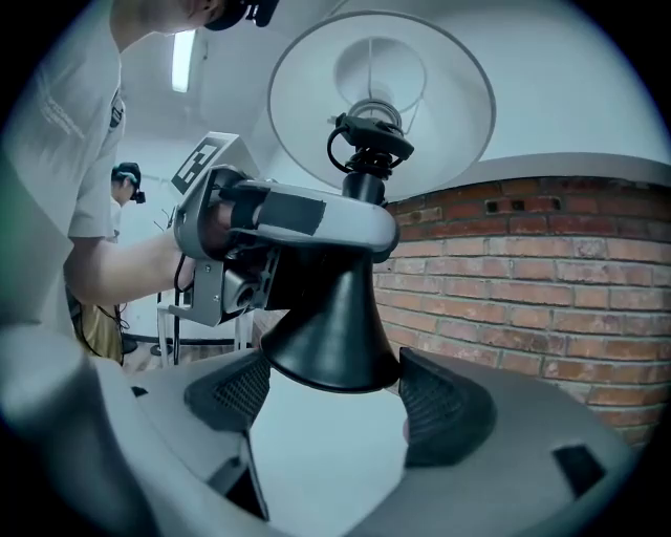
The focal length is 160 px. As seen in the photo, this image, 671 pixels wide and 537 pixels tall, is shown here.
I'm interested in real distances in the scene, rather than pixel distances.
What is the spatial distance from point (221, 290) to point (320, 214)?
3.71 inches

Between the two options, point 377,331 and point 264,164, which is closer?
point 377,331

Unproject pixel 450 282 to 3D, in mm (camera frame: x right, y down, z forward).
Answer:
(329, 38, 395)

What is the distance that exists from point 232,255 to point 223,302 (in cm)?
3.8

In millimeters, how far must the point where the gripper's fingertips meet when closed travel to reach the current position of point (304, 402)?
488

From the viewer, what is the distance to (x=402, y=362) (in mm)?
61

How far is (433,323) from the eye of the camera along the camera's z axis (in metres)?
0.411

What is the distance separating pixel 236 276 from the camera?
0.110m

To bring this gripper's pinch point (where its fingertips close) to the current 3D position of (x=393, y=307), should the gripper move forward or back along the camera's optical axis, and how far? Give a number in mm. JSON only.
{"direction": "forward", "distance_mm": 416}

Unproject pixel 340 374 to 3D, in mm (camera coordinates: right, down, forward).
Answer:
(2, 38, 51)

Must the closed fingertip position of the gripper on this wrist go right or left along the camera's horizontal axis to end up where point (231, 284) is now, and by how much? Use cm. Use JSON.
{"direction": "left", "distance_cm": 7.3}

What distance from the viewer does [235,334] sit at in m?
1.704

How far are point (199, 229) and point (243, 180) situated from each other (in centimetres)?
4.8

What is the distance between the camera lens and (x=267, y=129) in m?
1.722

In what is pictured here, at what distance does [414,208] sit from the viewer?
0.505 meters

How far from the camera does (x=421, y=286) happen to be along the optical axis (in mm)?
459

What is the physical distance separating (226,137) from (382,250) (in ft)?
0.527

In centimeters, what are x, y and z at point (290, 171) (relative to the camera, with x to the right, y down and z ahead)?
(-37.0, -81.9, 117.5)

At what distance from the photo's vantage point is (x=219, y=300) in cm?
10.6

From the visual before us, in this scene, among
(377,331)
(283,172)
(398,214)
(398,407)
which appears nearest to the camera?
(377,331)

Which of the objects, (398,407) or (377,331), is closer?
(377,331)

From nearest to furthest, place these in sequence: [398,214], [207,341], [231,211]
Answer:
[231,211]
[398,214]
[207,341]

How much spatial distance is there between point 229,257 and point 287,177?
1.365m

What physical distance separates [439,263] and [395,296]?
0.593ft

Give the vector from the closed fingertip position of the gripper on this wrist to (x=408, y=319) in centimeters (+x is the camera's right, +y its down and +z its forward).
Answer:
(24.3, 10.8, 36.7)

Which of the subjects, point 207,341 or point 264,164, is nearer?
point 207,341

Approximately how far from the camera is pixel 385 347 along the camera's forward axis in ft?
0.200
